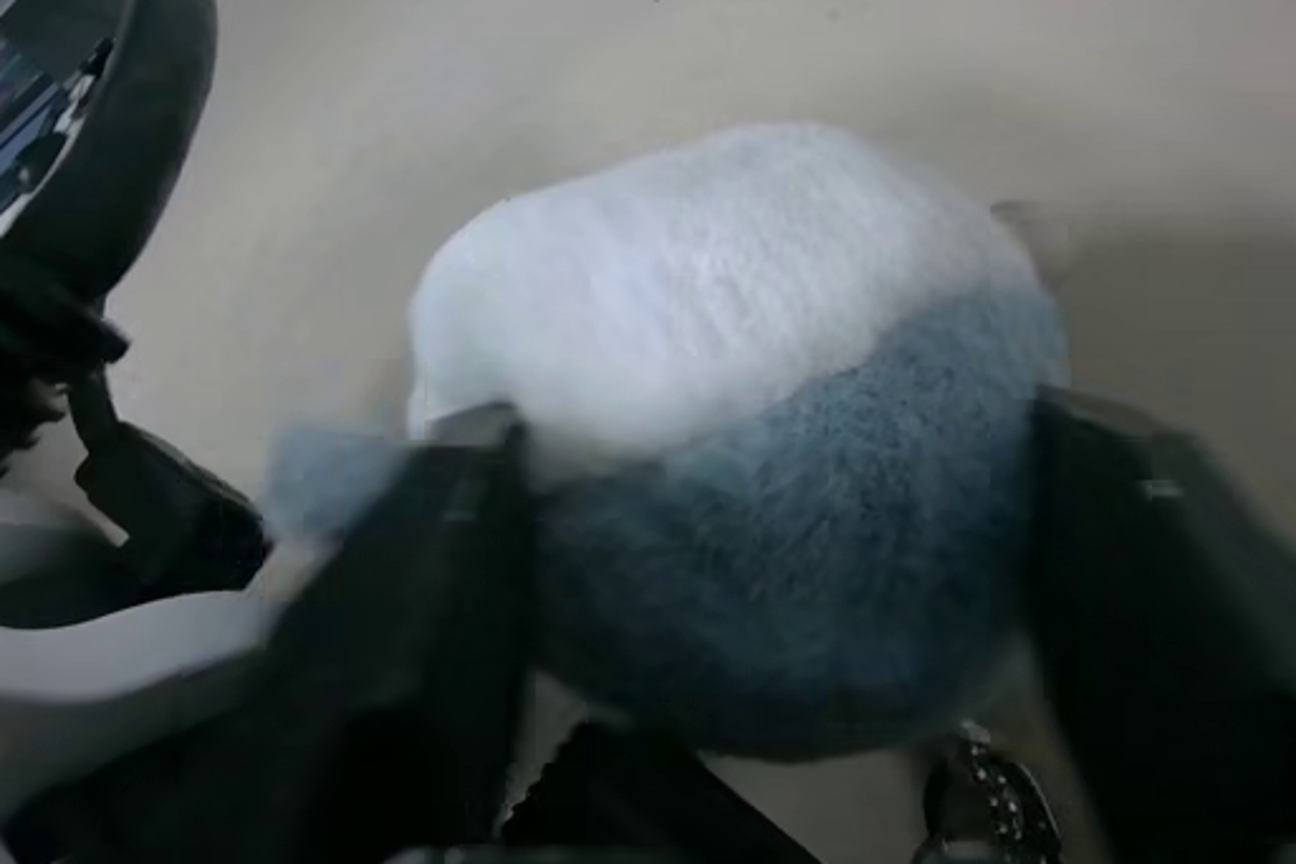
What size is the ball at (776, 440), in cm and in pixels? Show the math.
Actual size ≈ 5.9 cm
Endpoints: (413, 374), (1027, 486)
Size in the image = √((1027 - 413)² + (486 - 374)²) = 624 px
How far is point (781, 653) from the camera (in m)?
0.085
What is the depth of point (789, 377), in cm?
8.6
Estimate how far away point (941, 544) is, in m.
0.086
